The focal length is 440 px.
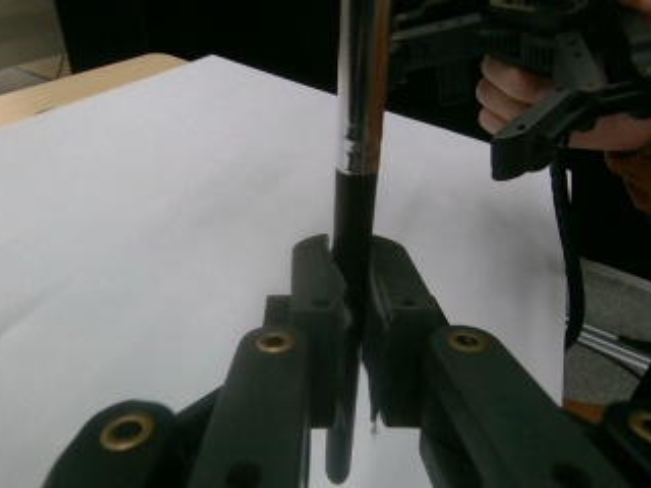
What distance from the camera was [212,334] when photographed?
255 millimetres

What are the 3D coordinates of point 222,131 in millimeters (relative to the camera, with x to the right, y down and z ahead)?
(-107, -117, 453)

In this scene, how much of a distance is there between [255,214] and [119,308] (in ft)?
0.435

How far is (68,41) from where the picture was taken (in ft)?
3.899

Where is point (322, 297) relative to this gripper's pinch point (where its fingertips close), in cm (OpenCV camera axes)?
(-0.5, 0.2, -3.6)

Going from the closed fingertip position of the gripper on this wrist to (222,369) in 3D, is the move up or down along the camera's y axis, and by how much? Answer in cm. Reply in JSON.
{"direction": "down", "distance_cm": 6.1}

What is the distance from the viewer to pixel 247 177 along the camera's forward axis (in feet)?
1.284

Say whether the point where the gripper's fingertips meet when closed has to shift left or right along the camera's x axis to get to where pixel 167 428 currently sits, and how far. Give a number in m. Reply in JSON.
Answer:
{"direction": "left", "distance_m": 0.024}

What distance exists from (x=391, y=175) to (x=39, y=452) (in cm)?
35.5

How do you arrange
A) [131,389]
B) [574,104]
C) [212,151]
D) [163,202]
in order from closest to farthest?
1. [574,104]
2. [131,389]
3. [163,202]
4. [212,151]

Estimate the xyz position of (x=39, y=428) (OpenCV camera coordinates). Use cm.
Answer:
(-13.2, 8.5, 19.6)

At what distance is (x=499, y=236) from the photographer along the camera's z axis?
1.275 feet

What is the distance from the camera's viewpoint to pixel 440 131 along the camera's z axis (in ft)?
1.787

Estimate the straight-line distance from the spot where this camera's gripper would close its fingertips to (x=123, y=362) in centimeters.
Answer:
17.0

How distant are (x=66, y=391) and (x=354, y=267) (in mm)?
195

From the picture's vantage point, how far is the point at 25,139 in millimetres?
377

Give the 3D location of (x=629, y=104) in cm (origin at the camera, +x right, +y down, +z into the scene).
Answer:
(12.1, -5.6, 18.0)

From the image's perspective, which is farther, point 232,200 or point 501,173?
point 232,200

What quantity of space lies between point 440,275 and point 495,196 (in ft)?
0.497

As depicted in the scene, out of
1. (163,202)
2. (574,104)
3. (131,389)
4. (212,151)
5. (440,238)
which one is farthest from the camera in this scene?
(212,151)

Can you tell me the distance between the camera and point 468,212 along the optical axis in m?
0.411

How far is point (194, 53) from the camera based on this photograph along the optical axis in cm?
128.5

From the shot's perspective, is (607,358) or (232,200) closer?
(232,200)

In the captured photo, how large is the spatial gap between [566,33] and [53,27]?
1856mm

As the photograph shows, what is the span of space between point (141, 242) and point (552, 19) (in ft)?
0.892

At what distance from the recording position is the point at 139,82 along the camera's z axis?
513mm

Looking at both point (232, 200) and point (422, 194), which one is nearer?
point (232, 200)
